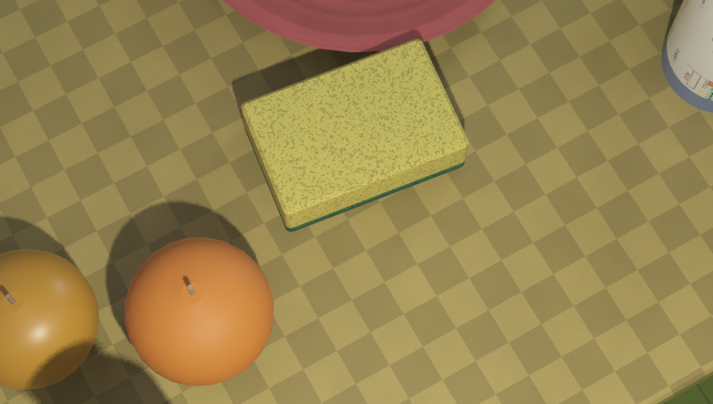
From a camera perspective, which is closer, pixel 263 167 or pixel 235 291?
pixel 235 291

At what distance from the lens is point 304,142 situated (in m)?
0.75

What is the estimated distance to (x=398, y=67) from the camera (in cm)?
76.1

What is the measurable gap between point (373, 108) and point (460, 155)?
0.05 m

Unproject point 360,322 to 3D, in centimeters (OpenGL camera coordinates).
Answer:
(0.2, -6.4, -74.7)

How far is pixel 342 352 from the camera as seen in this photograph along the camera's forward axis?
742mm

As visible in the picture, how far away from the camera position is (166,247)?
2.315 feet

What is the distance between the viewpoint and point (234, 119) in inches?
30.94

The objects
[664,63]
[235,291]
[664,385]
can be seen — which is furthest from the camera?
[664,63]

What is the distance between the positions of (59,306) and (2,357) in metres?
0.04

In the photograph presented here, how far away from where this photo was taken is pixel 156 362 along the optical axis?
690 millimetres

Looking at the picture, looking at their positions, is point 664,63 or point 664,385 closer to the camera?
point 664,385

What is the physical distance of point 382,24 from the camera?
0.79 metres

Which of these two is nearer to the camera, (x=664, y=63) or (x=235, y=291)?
(x=235, y=291)

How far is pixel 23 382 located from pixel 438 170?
0.803 ft

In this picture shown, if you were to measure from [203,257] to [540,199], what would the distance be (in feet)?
0.64

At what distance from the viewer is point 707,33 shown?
721mm

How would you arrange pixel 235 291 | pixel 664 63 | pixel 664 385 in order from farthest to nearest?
pixel 664 63
pixel 664 385
pixel 235 291

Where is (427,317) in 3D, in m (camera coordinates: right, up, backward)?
(0.038, -0.061, -0.748)

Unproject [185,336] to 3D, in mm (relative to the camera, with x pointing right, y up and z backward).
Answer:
(-82, -65, -678)

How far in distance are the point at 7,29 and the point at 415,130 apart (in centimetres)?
24.4

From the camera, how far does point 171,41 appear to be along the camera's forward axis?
80.2cm

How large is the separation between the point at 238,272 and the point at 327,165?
0.09 metres
